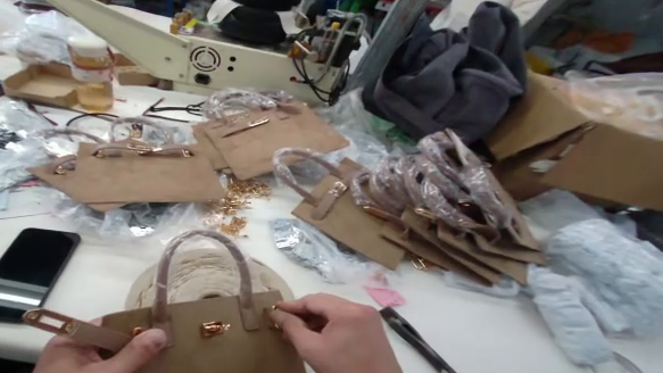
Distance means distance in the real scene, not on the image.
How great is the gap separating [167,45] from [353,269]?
30.91 inches

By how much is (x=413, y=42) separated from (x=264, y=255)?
64.1 cm

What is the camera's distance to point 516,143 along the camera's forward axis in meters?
0.88

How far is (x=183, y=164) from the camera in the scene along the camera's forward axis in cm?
57.9

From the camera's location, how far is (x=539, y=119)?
0.88m

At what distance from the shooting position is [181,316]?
1.034ft

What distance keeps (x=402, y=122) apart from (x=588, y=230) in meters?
0.42

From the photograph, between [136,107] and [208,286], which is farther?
[136,107]

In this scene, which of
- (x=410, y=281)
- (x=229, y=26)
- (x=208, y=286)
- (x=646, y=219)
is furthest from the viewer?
(x=646, y=219)

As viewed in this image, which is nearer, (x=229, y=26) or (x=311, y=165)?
(x=311, y=165)

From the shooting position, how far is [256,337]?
1.218 ft

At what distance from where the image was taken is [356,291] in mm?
545

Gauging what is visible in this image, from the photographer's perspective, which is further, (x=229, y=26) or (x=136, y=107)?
(x=229, y=26)

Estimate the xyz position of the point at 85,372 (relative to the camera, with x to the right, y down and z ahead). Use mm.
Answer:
(-179, 185, 213)

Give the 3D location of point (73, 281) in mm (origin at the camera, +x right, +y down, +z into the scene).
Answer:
(-322, 158, 374)

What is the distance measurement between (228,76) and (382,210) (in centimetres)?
59.8

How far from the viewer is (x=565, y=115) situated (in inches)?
33.32

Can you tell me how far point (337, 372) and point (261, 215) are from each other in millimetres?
355

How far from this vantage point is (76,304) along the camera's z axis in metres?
0.35

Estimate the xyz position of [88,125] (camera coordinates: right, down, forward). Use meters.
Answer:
(-0.507, -0.177, 0.670)

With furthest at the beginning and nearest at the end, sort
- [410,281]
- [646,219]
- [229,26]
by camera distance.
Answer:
[646,219]
[229,26]
[410,281]

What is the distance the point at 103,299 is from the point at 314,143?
0.51 m

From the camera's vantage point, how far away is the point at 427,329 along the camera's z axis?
53.8 centimetres
